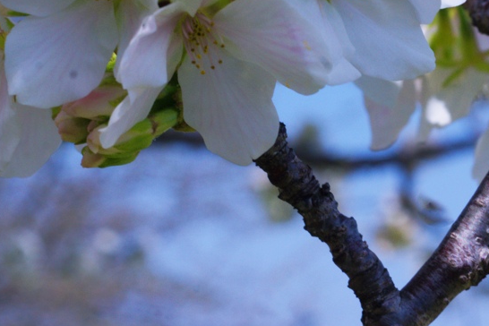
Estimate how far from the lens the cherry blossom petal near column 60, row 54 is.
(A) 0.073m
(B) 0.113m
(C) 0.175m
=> (C) 0.175m
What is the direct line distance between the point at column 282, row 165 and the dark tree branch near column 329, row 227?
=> 0.014m
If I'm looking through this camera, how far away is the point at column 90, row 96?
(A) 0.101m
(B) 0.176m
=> (B) 0.176m
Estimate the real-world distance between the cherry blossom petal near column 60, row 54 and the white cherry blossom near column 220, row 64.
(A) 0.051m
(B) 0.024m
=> (B) 0.024m
